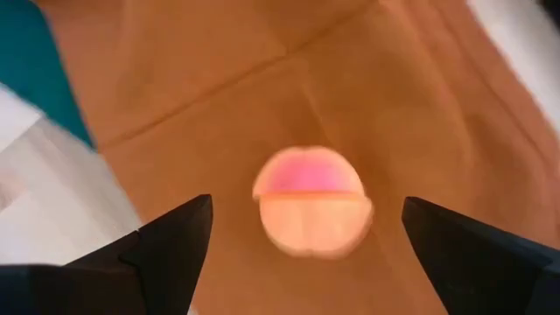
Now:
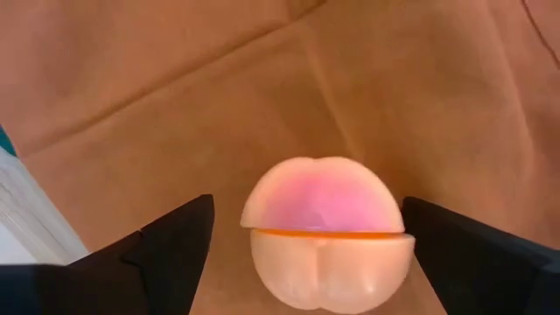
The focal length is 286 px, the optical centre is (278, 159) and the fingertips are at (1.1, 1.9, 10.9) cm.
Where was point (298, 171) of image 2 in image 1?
[292, 156]
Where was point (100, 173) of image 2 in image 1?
[155, 164]
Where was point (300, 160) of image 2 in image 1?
[293, 148]
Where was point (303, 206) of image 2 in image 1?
[294, 176]
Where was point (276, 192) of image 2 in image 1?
[277, 169]
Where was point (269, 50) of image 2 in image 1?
[273, 75]
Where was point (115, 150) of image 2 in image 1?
[165, 147]
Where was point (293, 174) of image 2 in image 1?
[289, 158]
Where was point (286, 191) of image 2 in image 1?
[283, 168]
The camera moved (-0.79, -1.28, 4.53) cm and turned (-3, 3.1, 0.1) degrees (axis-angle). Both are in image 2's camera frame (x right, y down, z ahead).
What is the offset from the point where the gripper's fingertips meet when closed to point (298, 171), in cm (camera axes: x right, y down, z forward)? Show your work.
Same point in image 1: (292, 156)
Lens distortion: small
With the camera's turn undone = (292, 156) rotated by (3, -3.1, -0.1) degrees = (277, 141)
Shift in y = 141 - 171 = -30 px
Pixels from centre = 141 - 159 = -18 px
Depth = (focal length * move down - pixels from centre * move ahead) / shift = (286 * (-1.28) - (-18) * 4.53) / (-30) = (-366.08 - (-81.54)) / (-30) = -284.54 / (-30) = 9.5 cm
Right of the camera = (x - centre x) * depth / focal length = (298 - 278) * 9.5 / 286 = 0.7 cm
Down from the camera = (y - centre y) * depth / focal length = (171 - 159) * 9.5 / 286 = 0.4 cm
From the fingertips = (right, down, depth) - fingertips = (0.7, 0.4, 9.5) - (1.1, 1.9, 10.9) = (-0.4, -1.5, -1.4) cm
Between the fingers? no
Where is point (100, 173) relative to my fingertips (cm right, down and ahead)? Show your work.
Same point in image 1: (155, 164)
Lens distortion: small
With the camera's turn undone = (155, 164) rotated by (3, -3.1, -0.1) degrees = (136, 149)
Shift in x = 136 - 100 = 36 px
Pixels from centre = 136 - 278 = -142 px
Depth = (focal length * move right - pixels from centre * move ahead) / shift = (286 * (-0.79) - (-142) * 4.53) / 36 = (-225.94 - (-643.26)) / 36 = 417.32 / 36 = 11.6 cm
Right of the camera = (x - centre x) * depth / focal length = (100 - 278) * 11.6 / 286 = -7.2 cm
Down from the camera = (y - centre y) * depth / focal length = (173 - 159) * 11.6 / 286 = 0.6 cm
From the fingertips = (right, down, depth) - fingertips = (-7.2, 0.6, 11.6) - (1.1, 1.9, 10.9) = (-8.3, -1.3, 0.7) cm
Between the fingers? no
